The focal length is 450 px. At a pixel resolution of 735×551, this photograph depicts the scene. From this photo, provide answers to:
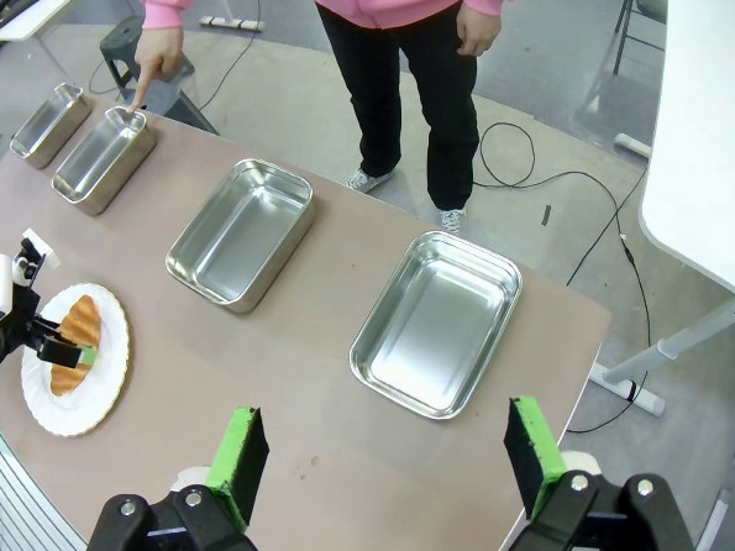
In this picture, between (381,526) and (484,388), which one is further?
(484,388)

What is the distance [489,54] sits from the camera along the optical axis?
192.0cm

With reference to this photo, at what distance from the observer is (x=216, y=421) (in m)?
0.480

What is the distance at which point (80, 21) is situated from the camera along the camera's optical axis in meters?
2.729

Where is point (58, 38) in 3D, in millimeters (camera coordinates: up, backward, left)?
(1999, -2683, 2553)

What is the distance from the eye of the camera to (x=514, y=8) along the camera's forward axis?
207.0cm

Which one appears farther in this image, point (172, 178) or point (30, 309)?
point (172, 178)

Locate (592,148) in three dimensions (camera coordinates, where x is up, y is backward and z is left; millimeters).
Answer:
(529, -1632, -928)

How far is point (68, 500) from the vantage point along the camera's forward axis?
45.3 centimetres

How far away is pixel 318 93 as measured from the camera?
194.3cm

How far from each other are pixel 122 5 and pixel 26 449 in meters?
3.526

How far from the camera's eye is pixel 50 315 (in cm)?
55.7

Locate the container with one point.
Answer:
[101, 162]

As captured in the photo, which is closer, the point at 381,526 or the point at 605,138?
the point at 381,526

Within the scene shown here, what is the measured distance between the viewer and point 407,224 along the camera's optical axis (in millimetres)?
553

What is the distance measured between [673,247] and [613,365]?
3.074 ft

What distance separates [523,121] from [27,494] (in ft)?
6.651

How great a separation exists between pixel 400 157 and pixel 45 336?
136.8cm
